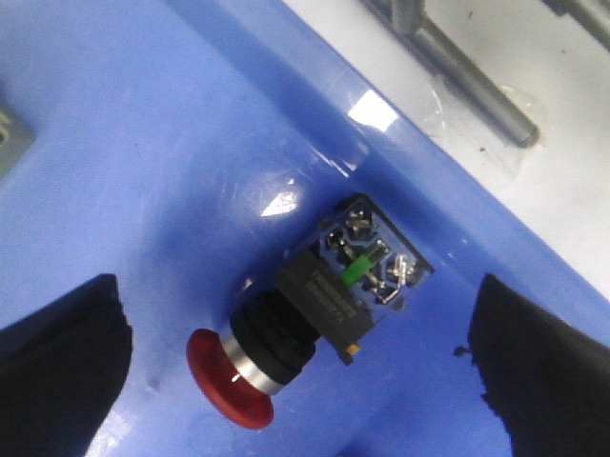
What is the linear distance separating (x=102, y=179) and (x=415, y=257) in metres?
0.117

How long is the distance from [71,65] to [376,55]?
0.365 ft

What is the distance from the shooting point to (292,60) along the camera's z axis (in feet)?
0.469

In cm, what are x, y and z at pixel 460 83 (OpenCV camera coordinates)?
(5.2, -4.2, 15.7)

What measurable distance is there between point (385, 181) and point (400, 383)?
77 mm

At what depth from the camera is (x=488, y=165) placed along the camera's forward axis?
169 mm

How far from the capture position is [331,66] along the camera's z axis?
0.141 metres

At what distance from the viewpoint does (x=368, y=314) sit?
14.4cm

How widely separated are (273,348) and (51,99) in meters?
0.122

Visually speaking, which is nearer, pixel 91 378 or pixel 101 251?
pixel 91 378

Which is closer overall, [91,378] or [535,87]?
[91,378]

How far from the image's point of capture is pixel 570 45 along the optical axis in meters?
0.167

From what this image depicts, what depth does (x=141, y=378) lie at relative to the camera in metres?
0.179

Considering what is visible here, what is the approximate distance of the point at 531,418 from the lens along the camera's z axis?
0.079m

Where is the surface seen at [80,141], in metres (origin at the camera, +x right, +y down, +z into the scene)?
(-0.083, -0.024, 0.174)

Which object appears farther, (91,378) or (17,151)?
(17,151)

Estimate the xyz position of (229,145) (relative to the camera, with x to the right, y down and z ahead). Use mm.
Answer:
(-28, -23, 172)

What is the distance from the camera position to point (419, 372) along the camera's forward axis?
174 mm

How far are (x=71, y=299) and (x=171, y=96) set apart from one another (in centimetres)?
10.4

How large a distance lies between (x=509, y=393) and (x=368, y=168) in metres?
0.085

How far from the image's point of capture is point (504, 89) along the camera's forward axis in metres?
0.169
